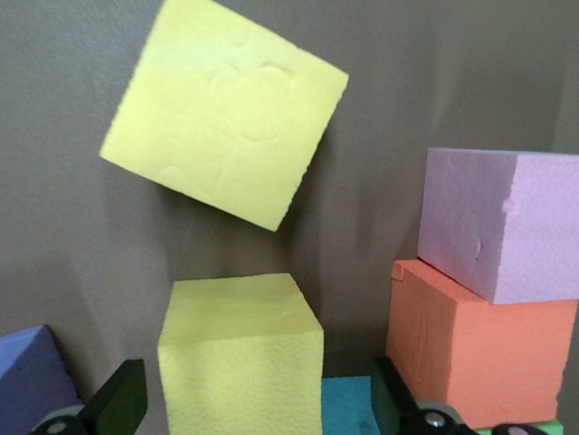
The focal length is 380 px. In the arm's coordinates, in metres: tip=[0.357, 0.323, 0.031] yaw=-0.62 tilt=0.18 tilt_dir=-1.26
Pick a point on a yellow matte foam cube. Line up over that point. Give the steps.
Yellow matte foam cube: pixel (241, 341)
Where the gripper would land: (259, 363)
Gap right in the picture ~ -0.007 m
Gap up in the picture ~ 0.024 m
Picture right, in the arm's axes = (cos(yaw), sin(yaw)) = (cos(-0.62), sin(-0.62)) = (0.814, -0.581)
Picture up, in the arm's axes = (-sin(yaw), cos(yaw)) = (0.581, 0.814)
Move = gap right * picture right + gap up * picture up = -0.007 * (0.814, -0.581) + 0.024 * (0.581, 0.814) = (0.008, 0.024) m
New position = tip + move = (0.357, 0.323) + (0.008, 0.024) = (0.365, 0.347) m
Length of the move = sqrt(0.008**2 + 0.024**2) = 0.025 m
Lined up to begin with (within 0.02 m)? 0.025 >= 0.02, so no
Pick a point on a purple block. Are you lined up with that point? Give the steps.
Purple block: pixel (510, 221)
Where the gripper would land: (259, 363)
Gap right in the picture ~ 0.096 m
Gap up in the picture ~ 0.062 m
Picture right, in the arm's axes = (cos(yaw), sin(yaw)) = (cos(-0.62), sin(-0.62)) = (0.814, -0.581)
Picture up, in the arm's axes = (-sin(yaw), cos(yaw)) = (0.581, 0.814)
Move = gap right * picture right + gap up * picture up = 0.096 * (0.814, -0.581) + 0.062 * (0.581, 0.814) = (0.114, -0.005) m
New position = tip + move = (0.357, 0.323) + (0.114, -0.005) = (0.471, 0.318) m
Length of the move = sqrt(0.114**2 + (-0.005)**2) = 0.114 m
Lined up (within 0.02 m)? 0.114 >= 0.02, so no
